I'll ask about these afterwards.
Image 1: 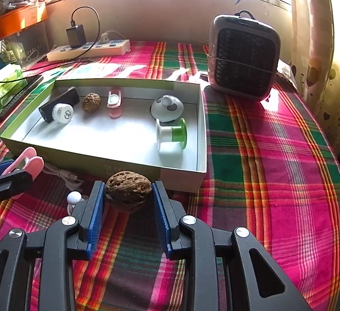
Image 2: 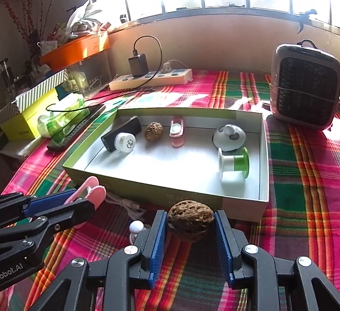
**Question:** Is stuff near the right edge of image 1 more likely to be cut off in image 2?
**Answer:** yes

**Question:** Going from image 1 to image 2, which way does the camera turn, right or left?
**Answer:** left

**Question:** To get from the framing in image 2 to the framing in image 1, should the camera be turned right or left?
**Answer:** right

